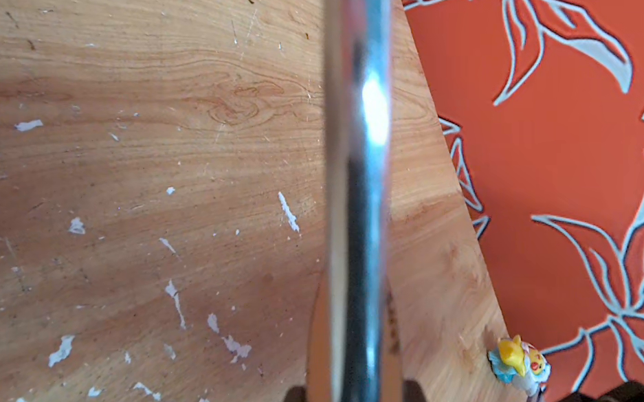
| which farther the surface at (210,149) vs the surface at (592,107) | surface at (592,107) |
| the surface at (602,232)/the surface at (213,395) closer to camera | surface at (213,395) |
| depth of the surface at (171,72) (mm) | 262 |
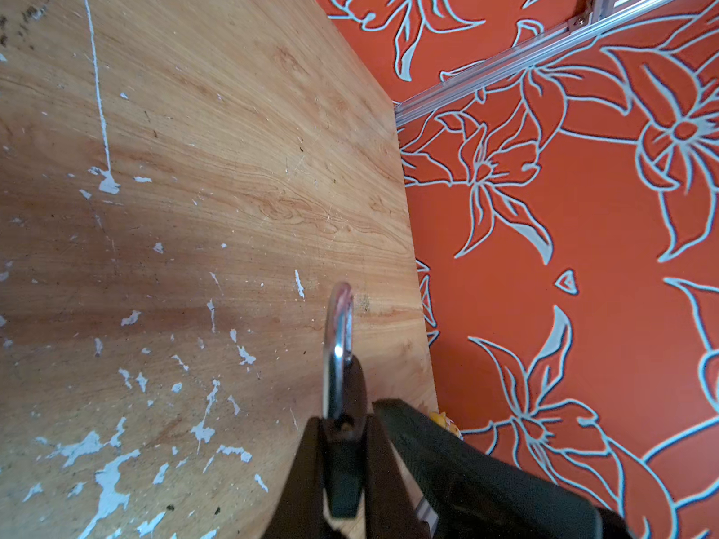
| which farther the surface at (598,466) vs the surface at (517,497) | surface at (598,466) |
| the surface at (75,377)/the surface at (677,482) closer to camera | surface at (75,377) |
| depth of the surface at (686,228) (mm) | 509 |
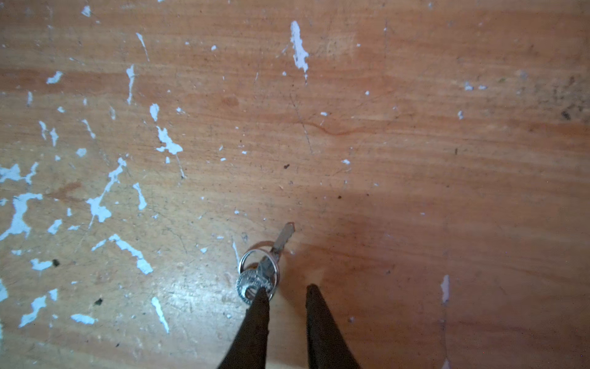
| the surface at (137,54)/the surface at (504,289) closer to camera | surface at (504,289) |
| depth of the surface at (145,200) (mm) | 119 |
